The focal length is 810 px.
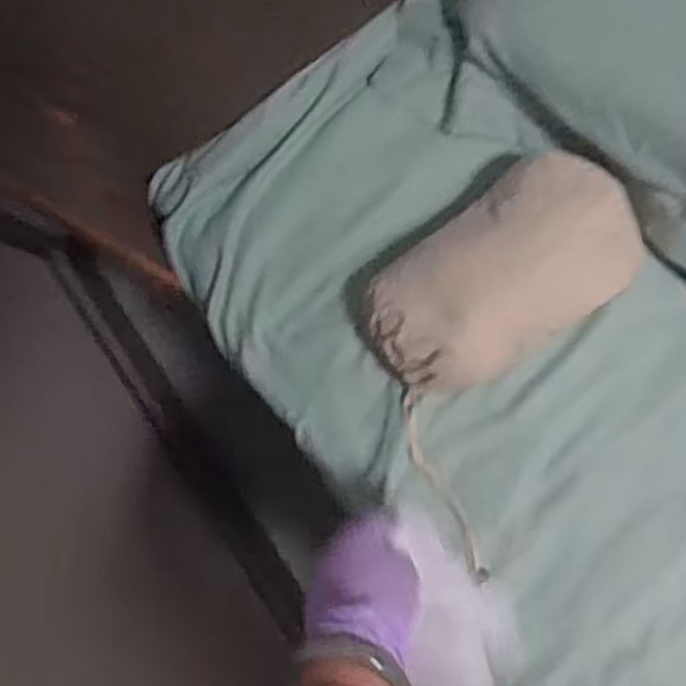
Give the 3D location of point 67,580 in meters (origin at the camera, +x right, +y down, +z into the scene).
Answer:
(-0.294, 0.254, 0.869)

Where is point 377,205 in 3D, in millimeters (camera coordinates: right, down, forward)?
(30, -117, 692)

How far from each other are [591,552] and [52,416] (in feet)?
1.967

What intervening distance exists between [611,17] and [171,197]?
381mm

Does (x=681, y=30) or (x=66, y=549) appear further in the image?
(x=66, y=549)

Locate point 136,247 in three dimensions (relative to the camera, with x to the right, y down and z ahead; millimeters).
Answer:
(-182, -84, 723)

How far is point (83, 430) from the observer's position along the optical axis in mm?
944

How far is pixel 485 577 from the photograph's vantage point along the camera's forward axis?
633 millimetres

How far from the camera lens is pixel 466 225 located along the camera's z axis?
1.998ft

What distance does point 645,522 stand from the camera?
0.611m

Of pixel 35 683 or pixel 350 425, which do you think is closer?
pixel 350 425

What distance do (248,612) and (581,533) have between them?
1.908ft

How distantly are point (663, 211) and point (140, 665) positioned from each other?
0.733 meters

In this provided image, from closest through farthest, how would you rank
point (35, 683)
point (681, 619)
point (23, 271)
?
1. point (681, 619)
2. point (35, 683)
3. point (23, 271)

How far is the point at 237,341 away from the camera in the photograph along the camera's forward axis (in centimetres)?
71.3

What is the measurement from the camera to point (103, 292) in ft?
3.706

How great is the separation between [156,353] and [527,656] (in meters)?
0.735

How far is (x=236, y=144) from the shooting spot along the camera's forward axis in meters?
0.686

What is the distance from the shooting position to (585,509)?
620 millimetres

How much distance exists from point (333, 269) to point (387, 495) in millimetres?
196

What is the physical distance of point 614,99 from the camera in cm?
57.8

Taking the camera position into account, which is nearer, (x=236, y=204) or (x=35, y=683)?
(x=236, y=204)

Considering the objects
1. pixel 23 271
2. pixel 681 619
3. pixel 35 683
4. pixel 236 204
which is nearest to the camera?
pixel 681 619
